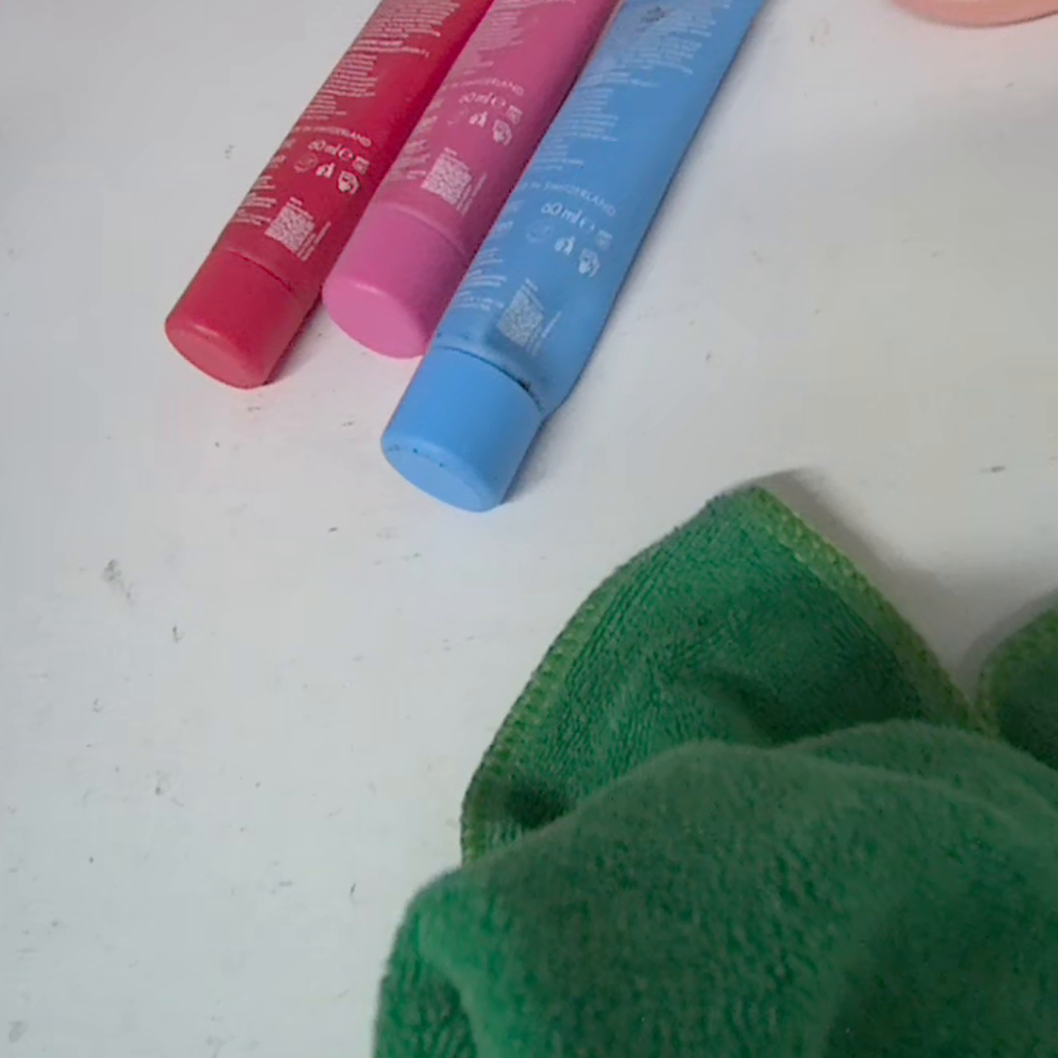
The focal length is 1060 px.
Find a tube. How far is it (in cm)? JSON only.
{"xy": [541, 291], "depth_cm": 22.5}
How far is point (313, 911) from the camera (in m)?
0.197
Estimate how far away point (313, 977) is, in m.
0.191
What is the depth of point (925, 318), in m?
0.207
